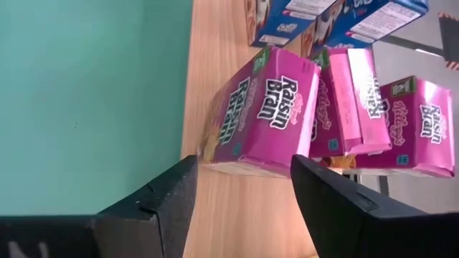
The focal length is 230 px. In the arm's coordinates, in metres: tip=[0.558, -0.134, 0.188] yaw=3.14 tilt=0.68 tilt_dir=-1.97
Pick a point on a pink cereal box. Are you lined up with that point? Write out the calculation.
Pink cereal box: pixel (349, 129)
Where the gripper would land if it went straight down: (243, 168)
Offset right in the image ≈ 0.069 m
Offset up in the image ≈ 0.025 m
Image right, in the arm's axes = (cos(yaw), sin(yaw)) = (cos(3.14), sin(3.14)) = (-1.000, 0.002)
Image up, in the arm's axes = (-sin(yaw), cos(yaw)) = (-0.002, -1.000)
Move = offset right × image right + offset up × image up = 0.069 × (-1.000, 0.002) + 0.025 × (-0.002, -1.000) = (-0.069, -0.025) m
New position = tip + move = (0.558, -0.134) + (-0.069, -0.025) = (0.489, -0.159) m
Distance to move = √((-0.069)² + (-0.025)²) = 0.073 m
Lined up (within 0.02 m)? 0.073 ≥ 0.02, so no
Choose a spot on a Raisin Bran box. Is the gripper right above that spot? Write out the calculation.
Raisin Bran box: pixel (259, 122)
Where the gripper would land if it went straight down: (243, 168)
Offset right in the image ≈ 0.006 m
Offset up in the image ≈ 0.023 m
Image right, in the arm's axes = (cos(yaw), sin(yaw)) = (cos(3.14), sin(3.14)) = (-1.000, 0.002)
Image up, in the arm's axes = (-sin(yaw), cos(yaw)) = (-0.002, -1.000)
Move = offset right × image right + offset up × image up = 0.006 × (-1.000, 0.002) + 0.023 × (-0.002, -1.000) = (-0.006, -0.023) m
New position = tip + move = (0.558, -0.134) + (-0.006, -0.023) = (0.552, -0.157) m
Distance to move = √((-0.006)² + (-0.023)²) = 0.024 m
Lined up (within 0.02 m)? 0.024 ≥ 0.02, so no
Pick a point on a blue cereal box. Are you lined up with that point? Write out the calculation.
Blue cereal box: pixel (356, 21)
Where the gripper would land if it went straight down: (243, 168)
Offset right in the image ≈ 0.126 m
Offset up in the image ≈ 0.140 m
Image right, in the arm's axes = (cos(yaw), sin(yaw)) = (cos(3.14), sin(3.14)) = (-1.000, 0.002)
Image up, in the arm's axes = (-sin(yaw), cos(yaw)) = (-0.002, -1.000)
Move = offset right × image right + offset up × image up = 0.126 × (-1.000, 0.002) + 0.140 × (-0.002, -1.000) = (-0.126, -0.140) m
New position = tip + move = (0.558, -0.134) + (-0.126, -0.140) = (0.432, -0.274) m
Distance to move = √((-0.126)² + (-0.140)²) = 0.188 m
Lined up (within 0.02 m)? 0.188 ≥ 0.02, so no
